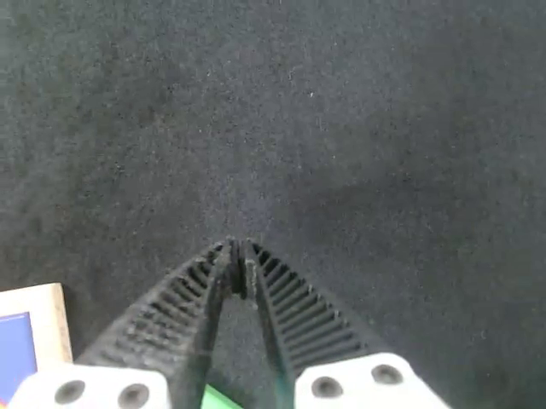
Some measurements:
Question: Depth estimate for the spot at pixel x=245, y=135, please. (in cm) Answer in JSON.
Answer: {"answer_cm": 17.7}

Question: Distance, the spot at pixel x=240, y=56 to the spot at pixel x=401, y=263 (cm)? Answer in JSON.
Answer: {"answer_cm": 12.0}

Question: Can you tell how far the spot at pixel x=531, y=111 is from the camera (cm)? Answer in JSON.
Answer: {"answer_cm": 18.3}

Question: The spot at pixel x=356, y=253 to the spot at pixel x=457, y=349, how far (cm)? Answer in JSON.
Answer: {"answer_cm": 6.1}

